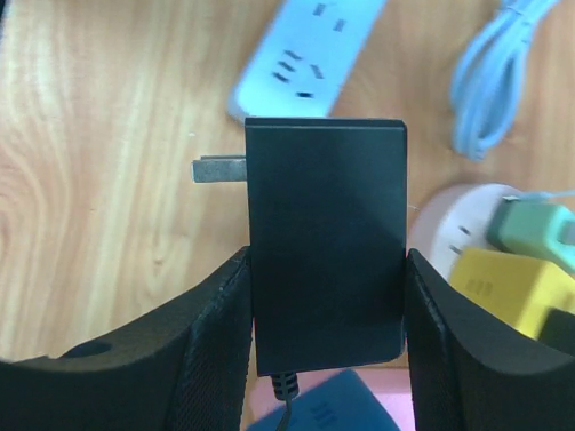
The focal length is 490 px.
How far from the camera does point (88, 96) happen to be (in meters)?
0.230

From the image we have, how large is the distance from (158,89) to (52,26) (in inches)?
1.95

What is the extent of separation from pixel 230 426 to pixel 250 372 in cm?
15.0

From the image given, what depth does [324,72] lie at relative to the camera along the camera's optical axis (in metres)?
0.241

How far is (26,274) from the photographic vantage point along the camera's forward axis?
0.737 feet

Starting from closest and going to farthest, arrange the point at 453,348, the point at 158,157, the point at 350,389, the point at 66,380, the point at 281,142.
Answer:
1. the point at 66,380
2. the point at 453,348
3. the point at 281,142
4. the point at 350,389
5. the point at 158,157

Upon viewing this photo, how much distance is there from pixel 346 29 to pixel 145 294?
16.2 cm

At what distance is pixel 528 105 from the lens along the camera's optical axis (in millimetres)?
328

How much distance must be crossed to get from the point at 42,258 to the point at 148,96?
8.5 cm

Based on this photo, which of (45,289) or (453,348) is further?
(45,289)

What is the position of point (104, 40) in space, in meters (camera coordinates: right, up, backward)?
(-0.082, 0.080, -0.232)

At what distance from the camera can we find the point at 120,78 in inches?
9.23

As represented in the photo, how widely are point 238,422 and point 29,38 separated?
0.188m

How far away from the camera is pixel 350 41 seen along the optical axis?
0.804 ft

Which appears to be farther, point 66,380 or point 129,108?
point 129,108

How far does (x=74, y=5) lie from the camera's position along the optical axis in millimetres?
227

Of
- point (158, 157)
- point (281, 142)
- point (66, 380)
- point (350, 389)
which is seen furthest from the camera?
point (158, 157)

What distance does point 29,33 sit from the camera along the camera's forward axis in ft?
0.726

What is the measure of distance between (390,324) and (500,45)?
0.696ft

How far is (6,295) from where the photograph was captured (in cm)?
22.2

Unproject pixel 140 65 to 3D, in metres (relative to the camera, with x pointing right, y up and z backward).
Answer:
(-0.068, 0.070, -0.237)

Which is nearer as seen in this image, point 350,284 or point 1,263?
point 350,284

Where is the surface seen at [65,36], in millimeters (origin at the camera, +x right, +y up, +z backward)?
(-96, 79, -226)
